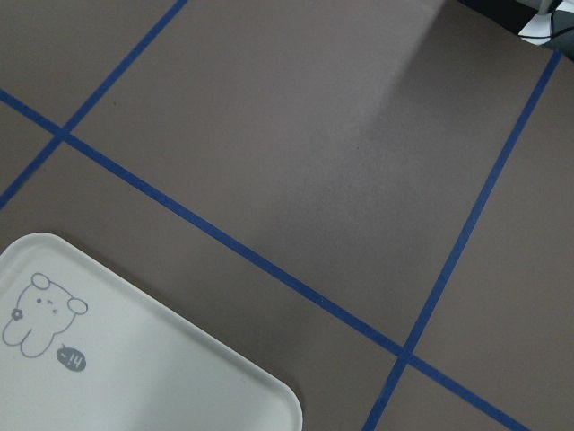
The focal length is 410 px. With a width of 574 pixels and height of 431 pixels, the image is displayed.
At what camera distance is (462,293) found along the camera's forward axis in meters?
0.408

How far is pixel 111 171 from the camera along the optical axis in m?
0.409

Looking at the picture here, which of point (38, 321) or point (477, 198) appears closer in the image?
point (38, 321)

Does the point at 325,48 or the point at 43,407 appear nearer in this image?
the point at 43,407

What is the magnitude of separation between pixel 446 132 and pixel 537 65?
154 millimetres

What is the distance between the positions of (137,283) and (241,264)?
0.097 meters

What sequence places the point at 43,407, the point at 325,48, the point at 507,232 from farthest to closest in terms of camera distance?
the point at 325,48 → the point at 507,232 → the point at 43,407

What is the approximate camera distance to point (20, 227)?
387mm

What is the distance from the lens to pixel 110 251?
389 millimetres

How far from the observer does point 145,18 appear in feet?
1.507

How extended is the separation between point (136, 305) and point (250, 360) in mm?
115

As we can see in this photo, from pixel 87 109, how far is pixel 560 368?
1.754 ft

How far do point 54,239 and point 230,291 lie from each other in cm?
17.0

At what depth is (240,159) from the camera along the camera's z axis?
42.5cm

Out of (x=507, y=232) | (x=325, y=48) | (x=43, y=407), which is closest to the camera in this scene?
(x=43, y=407)

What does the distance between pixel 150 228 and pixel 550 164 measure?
1.412 feet

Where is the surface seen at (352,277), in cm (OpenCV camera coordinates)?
(6.2, 6.2, 40.3)

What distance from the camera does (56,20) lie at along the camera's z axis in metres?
0.449

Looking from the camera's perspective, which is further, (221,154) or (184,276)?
(221,154)

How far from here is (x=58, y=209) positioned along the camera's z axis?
1.296 feet

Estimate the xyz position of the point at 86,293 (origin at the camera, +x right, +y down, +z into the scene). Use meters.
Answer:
(-0.183, 0.072, 0.376)

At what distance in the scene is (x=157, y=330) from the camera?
14.67 inches

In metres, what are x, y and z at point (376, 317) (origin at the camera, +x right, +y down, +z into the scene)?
(0.084, 0.098, 0.395)
